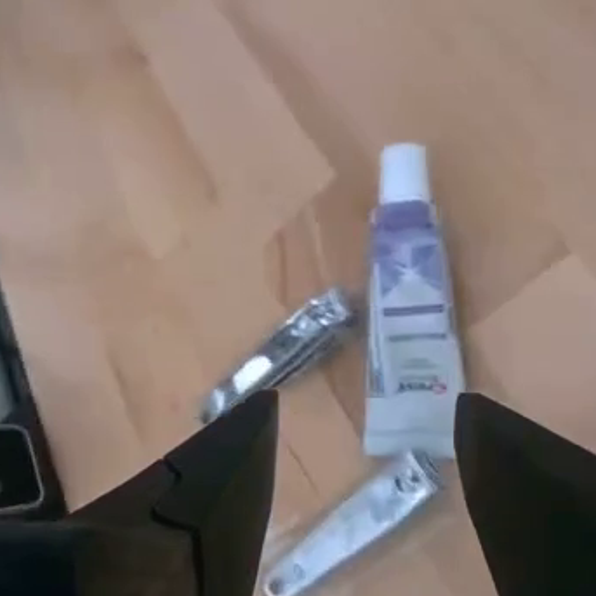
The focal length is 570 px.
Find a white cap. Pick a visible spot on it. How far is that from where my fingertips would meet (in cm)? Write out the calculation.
Where the fingertips would meet: at (378, 413), depth ≈ 10.9 cm
White cap: at (403, 181), depth ≈ 18.1 cm
Forward = object depth - fingertip depth = 18.1 - 10.9 = 7.2 cm
Right of the fingertips ≈ 1.5 cm
Down from the fingertips ≈ -6.2 cm
Straight-line distance = √(forward² + right² + down²) = √(7.2² + 1.5² + (-6.2)²) = 9.6 cm
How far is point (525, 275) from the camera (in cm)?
17.6
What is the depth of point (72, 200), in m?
0.299
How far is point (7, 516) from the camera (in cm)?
24.2
